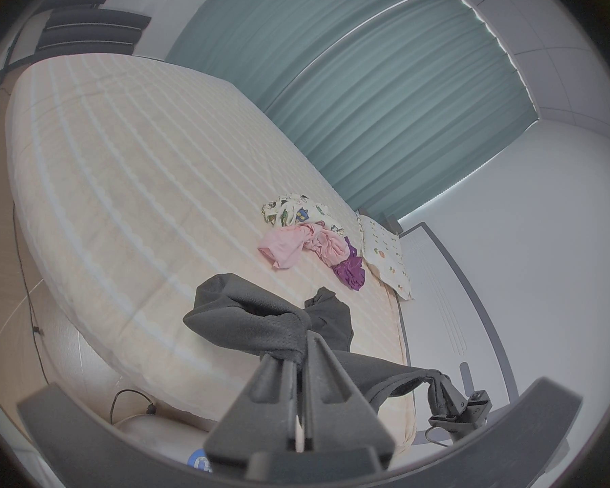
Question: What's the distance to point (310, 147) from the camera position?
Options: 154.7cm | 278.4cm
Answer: 154.7cm

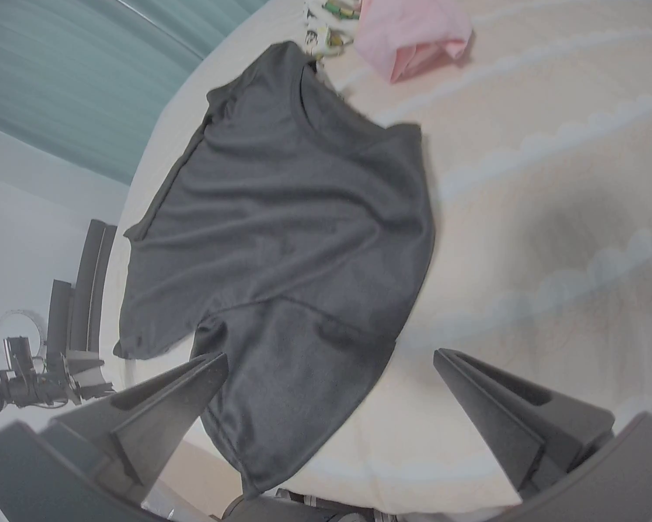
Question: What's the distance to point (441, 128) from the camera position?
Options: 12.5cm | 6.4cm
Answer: 12.5cm

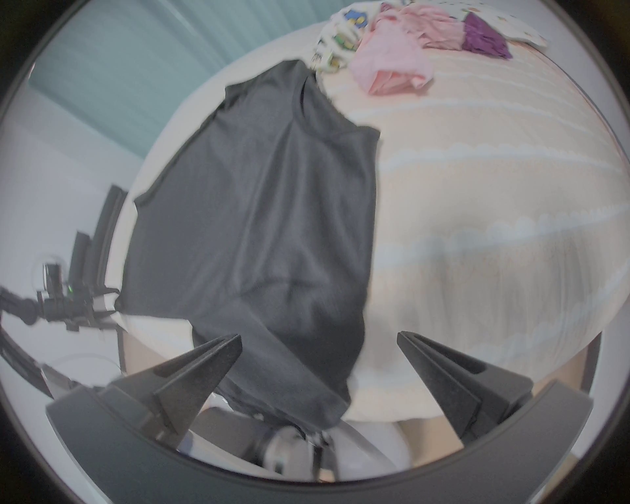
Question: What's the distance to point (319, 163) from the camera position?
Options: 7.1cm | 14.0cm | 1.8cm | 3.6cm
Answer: 14.0cm

